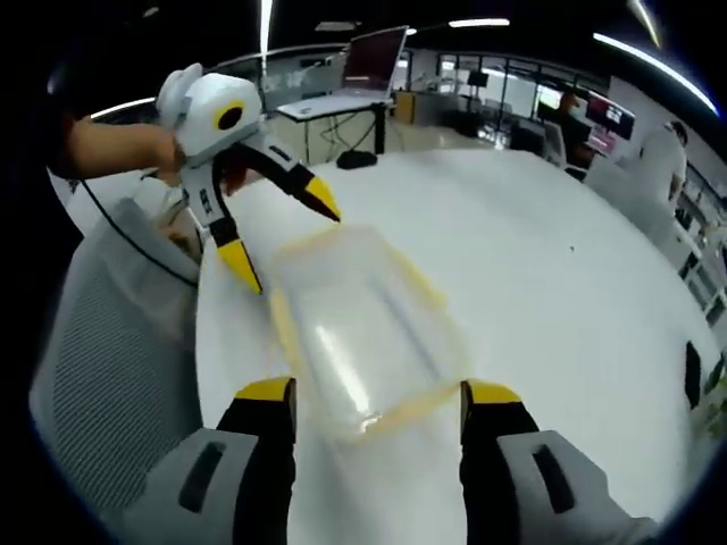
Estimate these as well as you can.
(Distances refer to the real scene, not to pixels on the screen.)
Q: Kindly provide the distance between pixel (557, 170) and pixel (485, 165). Answer in a sentence.
A: The distance is about 0.421 meters.
Q: Can you tell how far pixel (557, 202) is from the camera? Tell me briefly.
A: 0.453 meters, roughly.
Q: Estimate the true distance between pixel (536, 135) and pixel (268, 242). Tell me briefly.
A: approx 4.433 meters
Q: How much farther into the scene does pixel (536, 135) lie than pixel (268, 242)? Answer in a sentence.
A: The gap is 2.480 meters.
Q: Say how far pixel (461, 363) is from pixel (517, 168). Tell me briefly.
A: Somewhere around 0.679 meters.
Q: Pixel (485, 165) and pixel (557, 170): which of them is farther from the lens? Tell me briefly.
A: Probably pixel (557, 170).
Q: Can you tell how far pixel (461, 363) is from the camera? Tell me briefly.
A: 0.203 meters.
Q: What's the camera's distance to pixel (517, 168)? Tell me briefly.
A: 0.597 meters or so.
